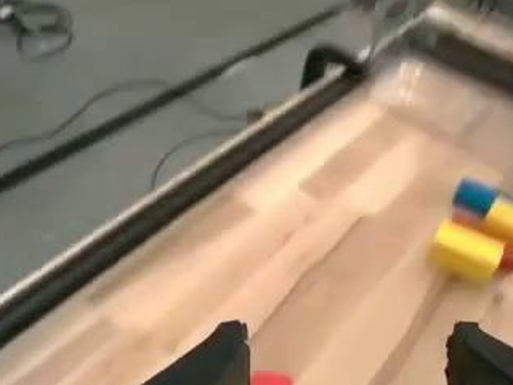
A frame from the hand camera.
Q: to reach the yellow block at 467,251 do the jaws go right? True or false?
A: True.
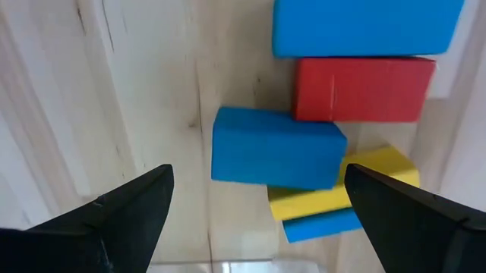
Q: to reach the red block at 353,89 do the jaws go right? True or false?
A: True.
